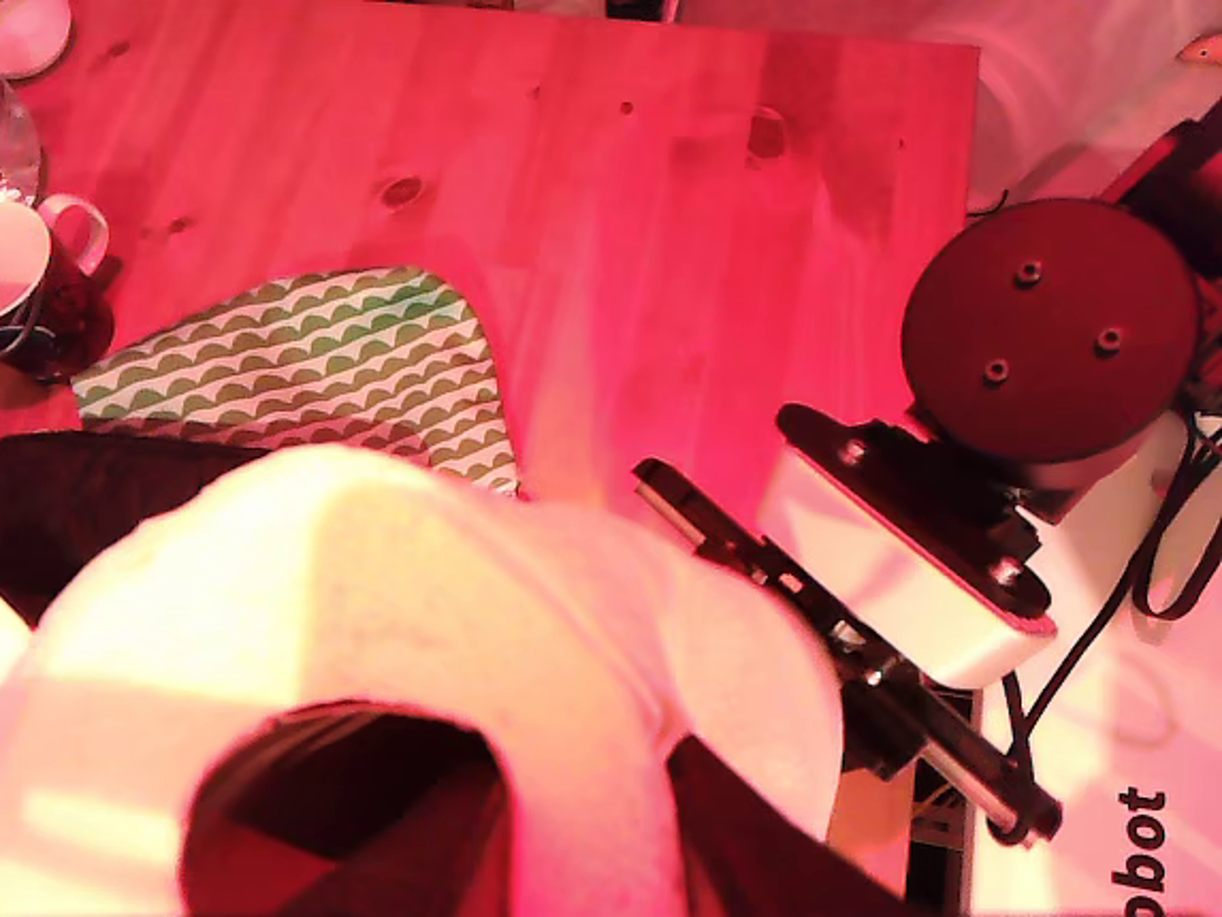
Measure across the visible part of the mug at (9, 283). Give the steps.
Physical span: about 9.2 cm
Edges: (5, 201), (13, 365)
Span in the image = sqrt((13 - 5)^2 + (365 - 201)^2) = 164 px
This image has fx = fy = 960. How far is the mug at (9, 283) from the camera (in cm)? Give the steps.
Distance from the camera = focal length * physical span / span in the image = 960 * 9.2 / 164 = 53.9 cm
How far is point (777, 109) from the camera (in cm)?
61.2
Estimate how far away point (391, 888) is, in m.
0.085
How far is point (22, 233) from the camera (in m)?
0.546
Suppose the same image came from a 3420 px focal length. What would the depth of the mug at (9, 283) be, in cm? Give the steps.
Distance from the camera = focal length * physical span / span in the image = 3420 * 9.2 / 164 = 191.9 cm
